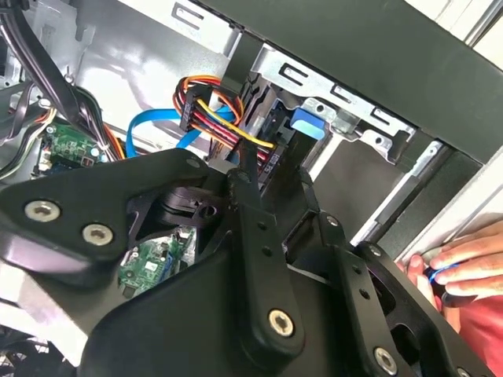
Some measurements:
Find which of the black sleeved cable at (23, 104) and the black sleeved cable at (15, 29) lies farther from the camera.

The black sleeved cable at (23, 104)

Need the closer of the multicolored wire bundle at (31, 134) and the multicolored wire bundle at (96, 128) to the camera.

The multicolored wire bundle at (96, 128)

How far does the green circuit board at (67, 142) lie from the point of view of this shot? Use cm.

29.6cm

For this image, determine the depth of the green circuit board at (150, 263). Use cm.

37.5cm

